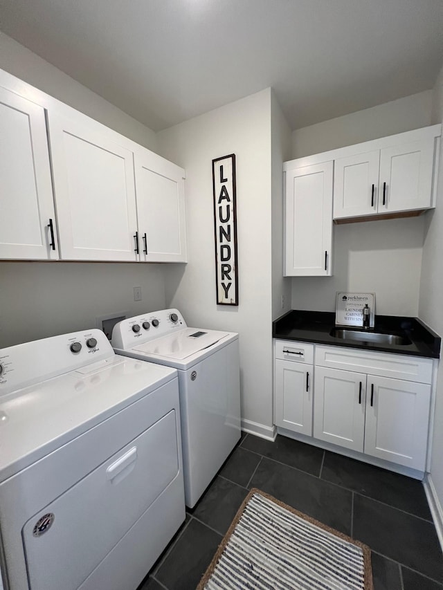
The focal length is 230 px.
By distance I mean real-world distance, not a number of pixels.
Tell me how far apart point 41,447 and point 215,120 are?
227 centimetres

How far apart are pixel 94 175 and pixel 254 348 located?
1620 millimetres

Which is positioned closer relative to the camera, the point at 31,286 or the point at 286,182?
the point at 31,286

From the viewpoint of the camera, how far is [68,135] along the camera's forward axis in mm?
1217

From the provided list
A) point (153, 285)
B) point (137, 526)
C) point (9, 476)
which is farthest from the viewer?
point (153, 285)

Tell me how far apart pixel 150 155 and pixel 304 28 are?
1143 millimetres

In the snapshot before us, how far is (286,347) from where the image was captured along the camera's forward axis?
181 centimetres

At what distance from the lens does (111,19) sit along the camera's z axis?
1189 mm

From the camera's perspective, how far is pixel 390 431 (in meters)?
1.53

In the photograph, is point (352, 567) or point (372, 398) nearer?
point (352, 567)

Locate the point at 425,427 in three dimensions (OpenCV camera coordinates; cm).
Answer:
(125, 81, 143)

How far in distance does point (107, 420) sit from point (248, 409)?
1415 mm

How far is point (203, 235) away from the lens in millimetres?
2039

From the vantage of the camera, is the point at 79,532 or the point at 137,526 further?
the point at 137,526

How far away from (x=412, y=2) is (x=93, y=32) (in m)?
1.61

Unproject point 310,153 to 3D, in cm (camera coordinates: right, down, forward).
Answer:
(83, -132, 217)

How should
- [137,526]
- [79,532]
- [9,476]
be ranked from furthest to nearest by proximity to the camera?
1. [137,526]
2. [79,532]
3. [9,476]

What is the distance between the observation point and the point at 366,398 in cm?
158

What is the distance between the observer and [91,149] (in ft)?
4.35

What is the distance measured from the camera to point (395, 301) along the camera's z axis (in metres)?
1.94

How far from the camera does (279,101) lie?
182 cm

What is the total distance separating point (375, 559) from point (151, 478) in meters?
1.14

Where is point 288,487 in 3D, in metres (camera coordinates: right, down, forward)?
(0.43, 1.24, 1.49)
